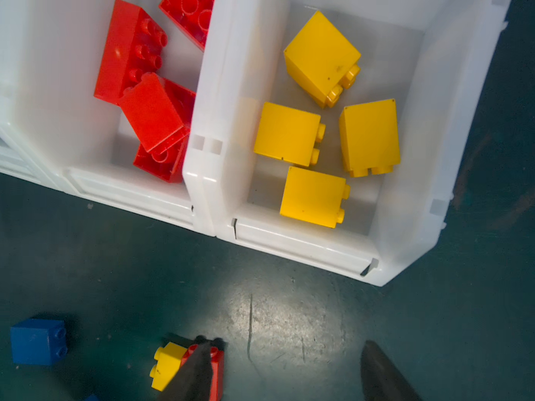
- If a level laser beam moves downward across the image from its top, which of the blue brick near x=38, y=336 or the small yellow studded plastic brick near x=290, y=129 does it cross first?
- The small yellow studded plastic brick
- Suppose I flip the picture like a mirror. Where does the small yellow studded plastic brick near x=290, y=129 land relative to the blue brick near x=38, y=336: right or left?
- Left
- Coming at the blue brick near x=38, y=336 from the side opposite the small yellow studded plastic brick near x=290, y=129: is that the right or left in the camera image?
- Left
